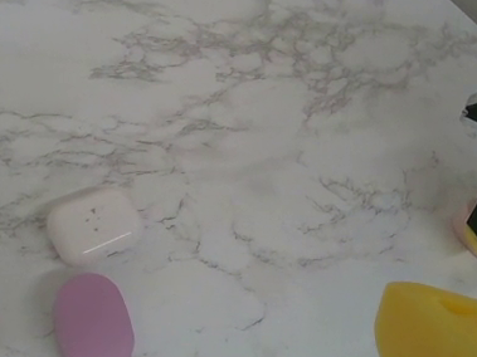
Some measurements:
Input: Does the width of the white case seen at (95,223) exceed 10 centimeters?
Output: no
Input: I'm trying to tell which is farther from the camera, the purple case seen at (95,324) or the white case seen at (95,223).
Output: the white case
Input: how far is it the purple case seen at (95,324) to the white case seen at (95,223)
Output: ~6.7 centimeters
